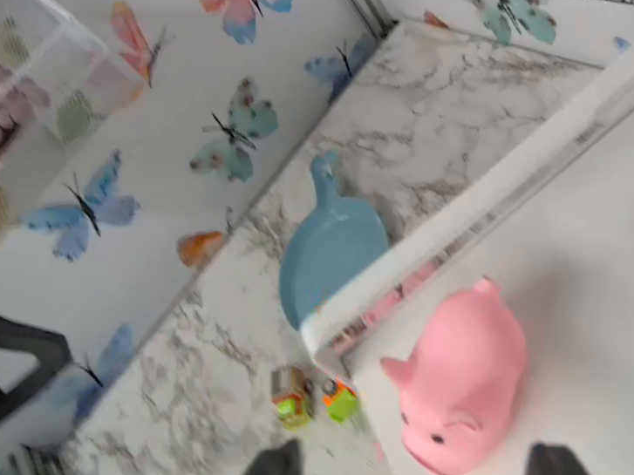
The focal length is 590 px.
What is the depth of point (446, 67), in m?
0.776
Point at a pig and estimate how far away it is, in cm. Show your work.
Location: (460, 376)
Opposite edges: (402, 440), (519, 325)
Size in the image = √((519 - 402)² + (440 - 325)²) = 164 px
Actual size ≈ 4.4 cm
Depth = focal length × actual size / size in the image = 590 × 4.4 / 164 = 15.8 cm
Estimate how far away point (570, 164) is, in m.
0.201
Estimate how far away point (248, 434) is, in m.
0.612
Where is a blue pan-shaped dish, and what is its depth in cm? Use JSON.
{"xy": [338, 241], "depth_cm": 68.7}
